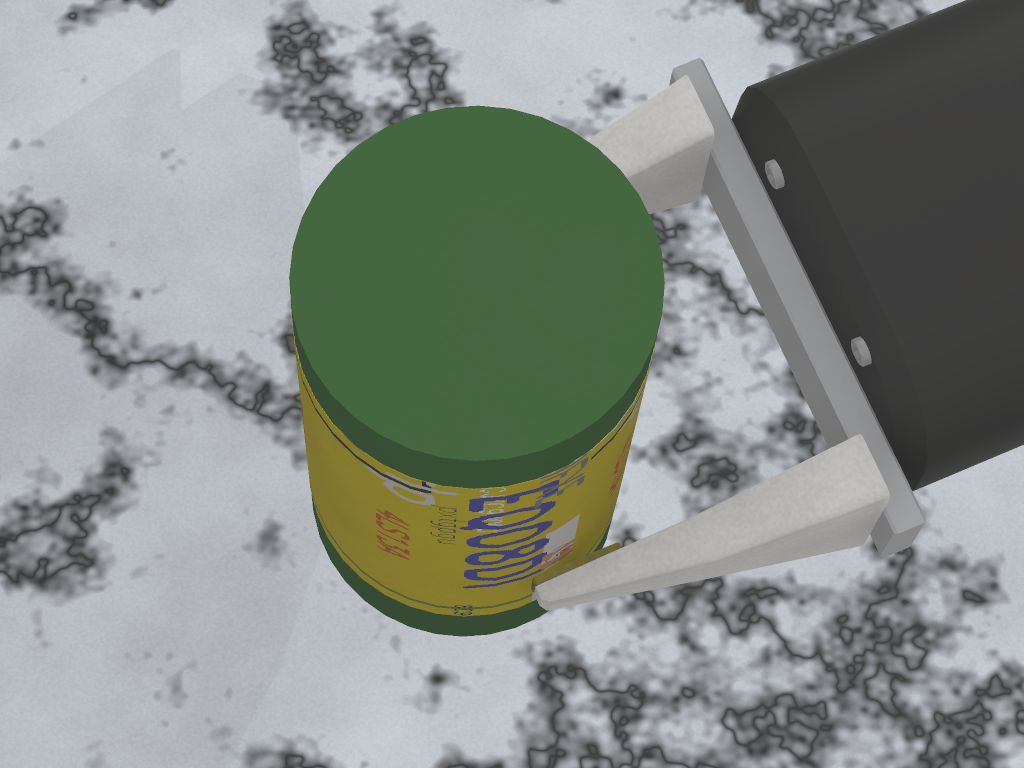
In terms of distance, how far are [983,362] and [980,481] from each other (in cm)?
23.8

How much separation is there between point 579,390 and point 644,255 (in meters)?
0.023

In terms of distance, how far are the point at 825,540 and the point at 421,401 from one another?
109 mm

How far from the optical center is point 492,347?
0.454m

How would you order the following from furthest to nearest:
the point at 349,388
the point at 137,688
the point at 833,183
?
1. the point at 137,688
2. the point at 833,183
3. the point at 349,388

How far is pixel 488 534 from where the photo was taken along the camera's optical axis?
1.607ft

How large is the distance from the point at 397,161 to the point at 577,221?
0.028 m

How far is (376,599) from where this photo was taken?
55.2 centimetres

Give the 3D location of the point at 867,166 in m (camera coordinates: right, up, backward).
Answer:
(0.059, 0.036, -0.524)

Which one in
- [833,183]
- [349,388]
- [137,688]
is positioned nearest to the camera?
[349,388]

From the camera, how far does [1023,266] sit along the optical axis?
519 mm

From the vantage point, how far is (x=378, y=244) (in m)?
0.458

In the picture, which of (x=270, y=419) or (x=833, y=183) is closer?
(x=833, y=183)

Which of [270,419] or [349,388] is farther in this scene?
[270,419]

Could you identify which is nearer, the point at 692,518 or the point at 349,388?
the point at 349,388

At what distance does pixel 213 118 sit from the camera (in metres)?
0.811

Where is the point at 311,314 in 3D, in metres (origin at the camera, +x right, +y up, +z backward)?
(-0.029, 0.010, -0.455)

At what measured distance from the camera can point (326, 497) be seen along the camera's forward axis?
518mm

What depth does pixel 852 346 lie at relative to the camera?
20.55 inches

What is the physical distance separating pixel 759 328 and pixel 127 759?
7.42 inches

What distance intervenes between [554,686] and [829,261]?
223 millimetres

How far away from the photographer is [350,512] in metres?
0.507

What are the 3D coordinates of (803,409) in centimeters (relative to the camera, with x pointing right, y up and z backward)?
(7.1, -0.6, -76.3)
